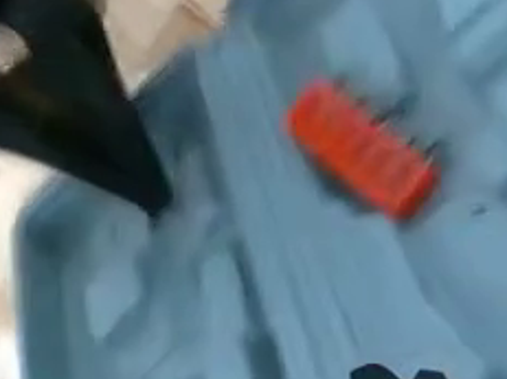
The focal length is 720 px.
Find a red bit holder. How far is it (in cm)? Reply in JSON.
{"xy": [361, 152], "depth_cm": 20.9}
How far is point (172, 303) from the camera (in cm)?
24.8
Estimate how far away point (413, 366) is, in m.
0.18
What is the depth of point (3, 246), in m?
0.36
